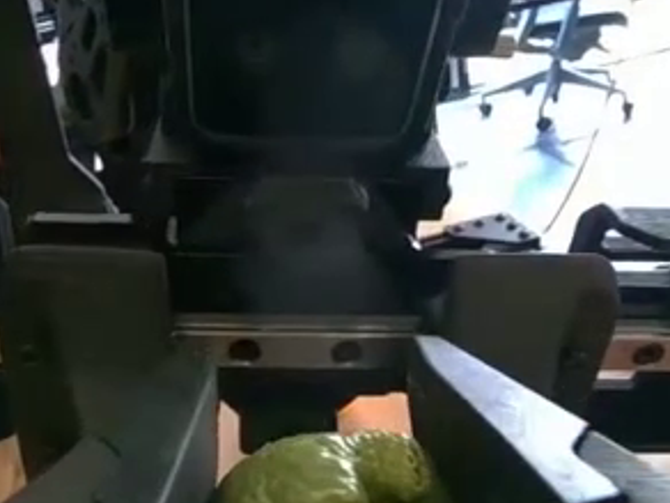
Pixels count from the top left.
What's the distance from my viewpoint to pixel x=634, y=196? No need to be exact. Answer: Approximately 9 feet
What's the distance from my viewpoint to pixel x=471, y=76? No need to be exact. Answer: Approximately 12 feet
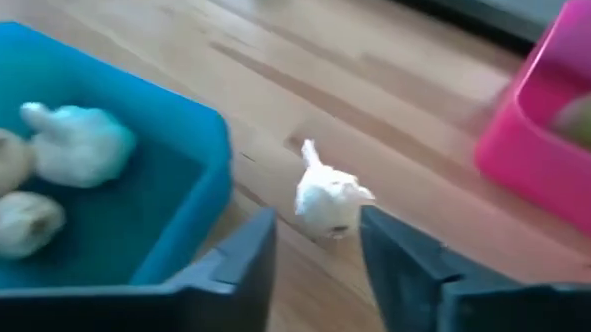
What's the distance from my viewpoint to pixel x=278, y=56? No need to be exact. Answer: Approximately 1 foot
